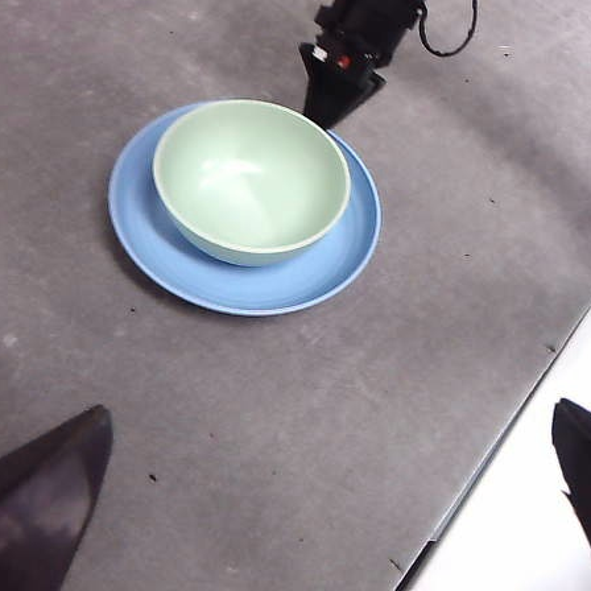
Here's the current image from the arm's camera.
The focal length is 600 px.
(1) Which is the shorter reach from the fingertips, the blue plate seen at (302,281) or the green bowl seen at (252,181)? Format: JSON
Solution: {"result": "blue plate"}
